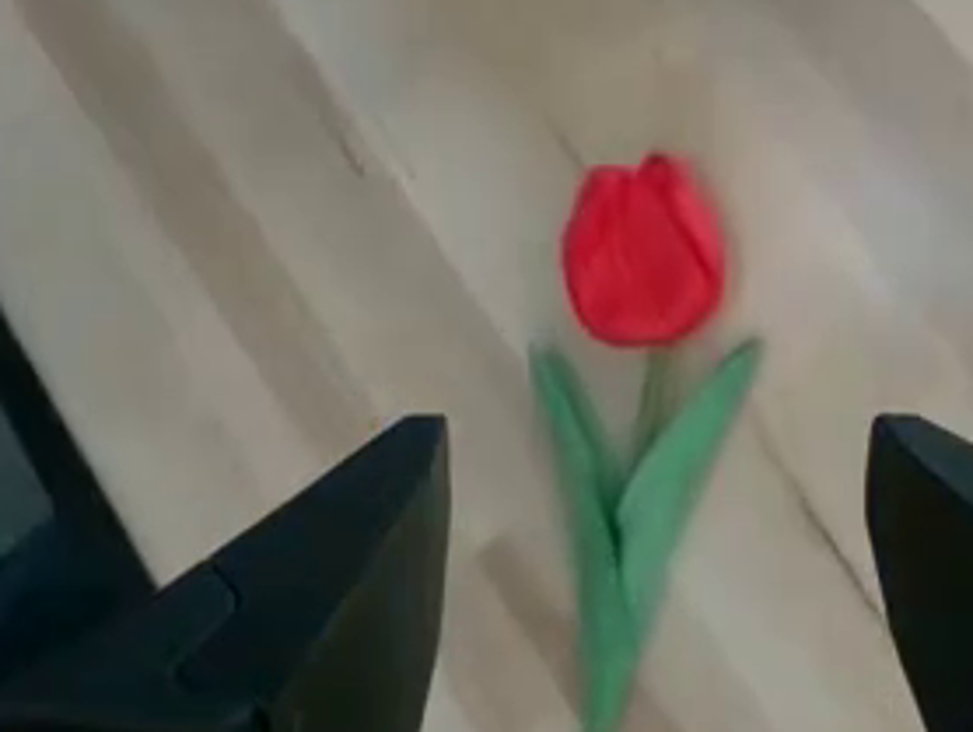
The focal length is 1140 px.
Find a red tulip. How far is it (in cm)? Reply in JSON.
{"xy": [642, 246], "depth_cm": 27.2}
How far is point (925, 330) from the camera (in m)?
0.266
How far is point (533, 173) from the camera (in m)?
0.305
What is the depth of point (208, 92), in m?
0.346
